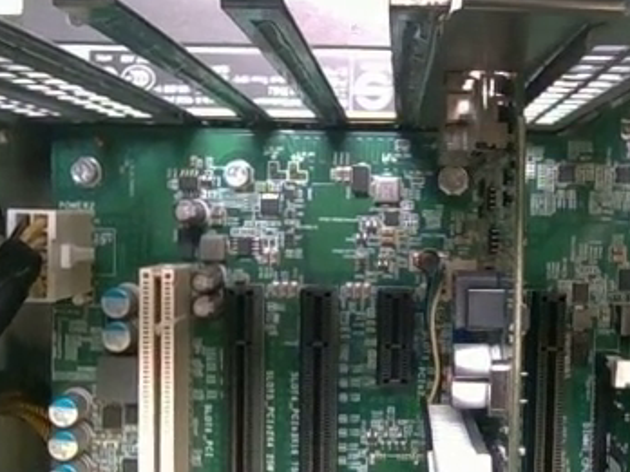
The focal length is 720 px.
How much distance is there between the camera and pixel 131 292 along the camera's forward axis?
199 millimetres

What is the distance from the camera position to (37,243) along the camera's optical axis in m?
0.18

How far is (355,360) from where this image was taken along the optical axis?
0.645 feet

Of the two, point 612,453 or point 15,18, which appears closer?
point 15,18

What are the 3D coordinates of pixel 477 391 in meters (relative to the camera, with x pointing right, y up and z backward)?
(0.031, -0.030, -0.132)

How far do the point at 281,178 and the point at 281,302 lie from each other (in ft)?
0.11

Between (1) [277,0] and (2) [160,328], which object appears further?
(2) [160,328]

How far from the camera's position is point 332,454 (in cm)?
19.7

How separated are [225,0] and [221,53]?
11.4 cm

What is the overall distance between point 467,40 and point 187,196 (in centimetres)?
11.8

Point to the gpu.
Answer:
[462, 386]

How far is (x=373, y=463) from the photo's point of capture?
0.20 metres

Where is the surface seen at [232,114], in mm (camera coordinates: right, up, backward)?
(-21, 31, -188)

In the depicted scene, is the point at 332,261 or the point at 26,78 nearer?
the point at 26,78

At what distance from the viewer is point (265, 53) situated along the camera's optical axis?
11.5 centimetres

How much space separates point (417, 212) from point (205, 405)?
79 millimetres

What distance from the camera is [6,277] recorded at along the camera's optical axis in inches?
5.96

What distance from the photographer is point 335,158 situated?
0.20 meters
